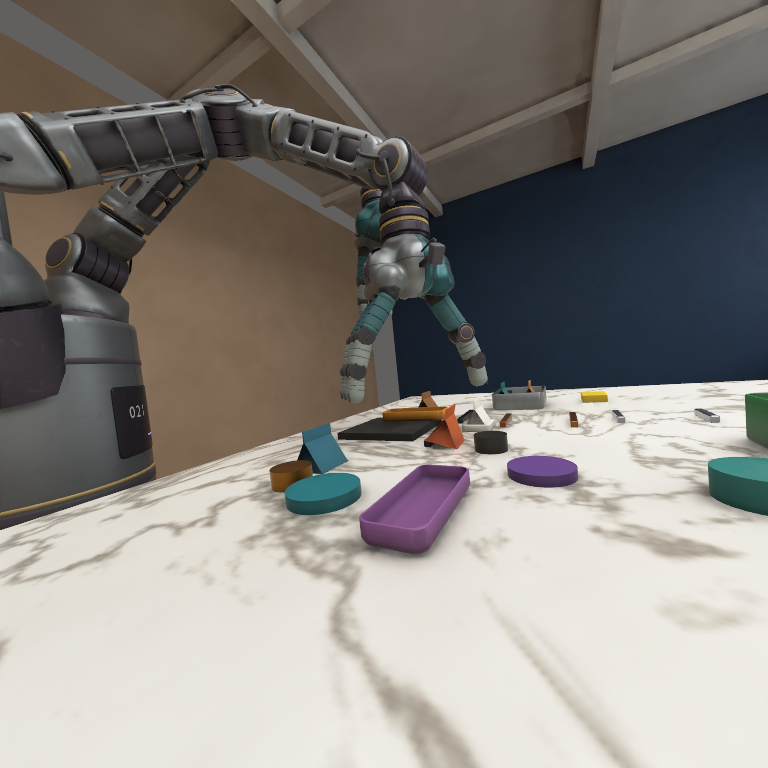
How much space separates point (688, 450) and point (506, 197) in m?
4.170

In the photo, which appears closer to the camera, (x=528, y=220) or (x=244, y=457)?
(x=244, y=457)

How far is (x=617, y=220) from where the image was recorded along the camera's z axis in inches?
127.81

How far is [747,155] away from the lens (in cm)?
278.5

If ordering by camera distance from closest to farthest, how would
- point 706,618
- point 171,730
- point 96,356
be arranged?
point 171,730 → point 706,618 → point 96,356

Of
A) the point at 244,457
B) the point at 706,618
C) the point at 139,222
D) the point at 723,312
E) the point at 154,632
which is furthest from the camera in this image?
the point at 723,312

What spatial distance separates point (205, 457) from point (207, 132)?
240.5 cm

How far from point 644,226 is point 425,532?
4.207 m

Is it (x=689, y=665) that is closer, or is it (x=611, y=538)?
(x=689, y=665)

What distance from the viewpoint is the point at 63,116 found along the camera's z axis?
0.517 m

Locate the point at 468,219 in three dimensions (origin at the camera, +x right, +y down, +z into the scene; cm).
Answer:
(102.4, -199.4, 392.1)

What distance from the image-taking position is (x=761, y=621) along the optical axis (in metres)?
0.131

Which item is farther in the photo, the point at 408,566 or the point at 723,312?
the point at 723,312

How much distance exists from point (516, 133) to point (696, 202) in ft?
5.831

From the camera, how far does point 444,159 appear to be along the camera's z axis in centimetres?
297.6

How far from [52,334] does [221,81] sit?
2.332 metres

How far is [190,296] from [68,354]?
2.254 m

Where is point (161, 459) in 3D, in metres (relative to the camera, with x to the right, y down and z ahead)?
(-1.551, 0.526, 2.254)

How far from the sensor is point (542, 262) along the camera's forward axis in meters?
3.594

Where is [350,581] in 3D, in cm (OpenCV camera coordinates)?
(-1.9, 11.0, 18.1)

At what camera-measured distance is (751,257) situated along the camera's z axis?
283.2 centimetres

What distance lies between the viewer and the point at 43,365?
0.523 meters

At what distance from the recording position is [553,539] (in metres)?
0.201
